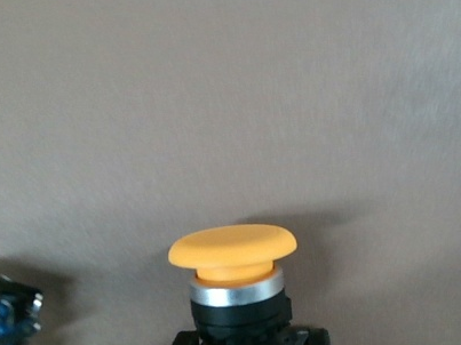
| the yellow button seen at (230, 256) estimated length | 38 mm |
